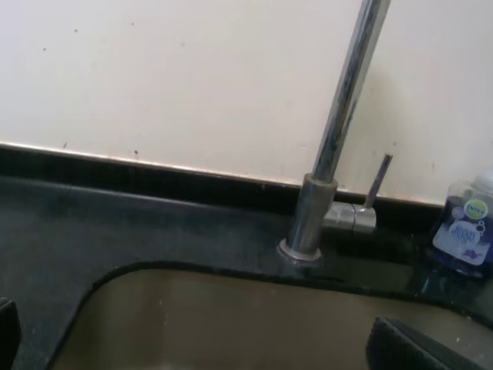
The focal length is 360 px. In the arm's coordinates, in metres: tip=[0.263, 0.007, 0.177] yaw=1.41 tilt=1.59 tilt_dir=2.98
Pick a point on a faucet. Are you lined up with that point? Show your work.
Faucet: pixel (320, 213)
Going straight down, the gripper lands: below the image
Offset right in the image ≈ 0.149 m
Offset up in the image ≈ 0.286 m
Image right, in the arm's axes = (cos(yaw), sin(yaw)) = (cos(1.41), sin(1.41)) = (0.160, 0.987)
Image up, in the arm's axes = (-sin(yaw), cos(yaw)) = (-0.987, 0.160)
Move = offset right * image right + offset up * image up = 0.149 * (0.160, 0.987) + 0.286 * (-0.987, 0.160) = (-0.258, 0.193) m
Goal = tip + move = (0.263, 0.007) + (-0.258, 0.193) = (0.005, 0.200) m
Length of the move = sqrt((-0.258)^2 + 0.193^2) = 0.322 m
Lined up (within 0.02 m)? 0.322 >= 0.02, so no
